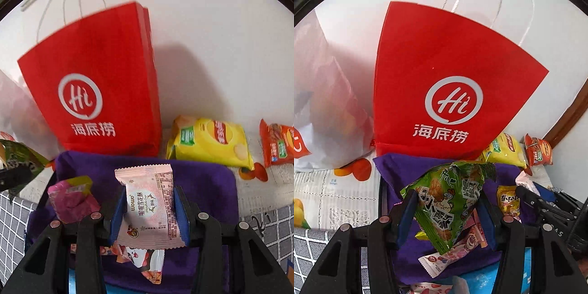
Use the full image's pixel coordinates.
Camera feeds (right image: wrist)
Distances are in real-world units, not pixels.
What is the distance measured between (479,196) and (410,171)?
177 millimetres

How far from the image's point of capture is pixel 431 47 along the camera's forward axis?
12.4cm

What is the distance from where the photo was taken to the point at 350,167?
231mm

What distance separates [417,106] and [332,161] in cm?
17.7

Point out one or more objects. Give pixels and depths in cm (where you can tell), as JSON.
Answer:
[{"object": "green snack packet", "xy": [448, 199], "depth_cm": 9.9}, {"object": "purple fabric basket", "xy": [400, 172], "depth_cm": 24.7}, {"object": "red paper bag", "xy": [448, 97], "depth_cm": 18.3}, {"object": "white plastic bag", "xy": [308, 109]}]

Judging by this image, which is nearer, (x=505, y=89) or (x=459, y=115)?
(x=505, y=89)

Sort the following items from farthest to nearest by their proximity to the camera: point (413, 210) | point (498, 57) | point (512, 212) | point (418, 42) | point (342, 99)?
point (512, 212) > point (342, 99) > point (498, 57) > point (418, 42) > point (413, 210)

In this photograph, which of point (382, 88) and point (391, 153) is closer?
point (382, 88)

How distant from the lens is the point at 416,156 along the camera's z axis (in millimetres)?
254

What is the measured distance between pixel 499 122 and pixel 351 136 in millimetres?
256

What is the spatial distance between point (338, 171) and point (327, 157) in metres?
0.055

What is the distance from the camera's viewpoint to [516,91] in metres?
0.177

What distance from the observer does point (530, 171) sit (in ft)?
1.332

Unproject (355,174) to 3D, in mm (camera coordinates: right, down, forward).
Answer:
(-163, 49, 226)

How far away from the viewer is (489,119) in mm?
221

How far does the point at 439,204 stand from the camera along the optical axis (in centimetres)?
10.0

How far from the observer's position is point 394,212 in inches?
3.19

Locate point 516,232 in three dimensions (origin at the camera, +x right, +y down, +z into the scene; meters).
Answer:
(0.041, 0.046, 0.057)
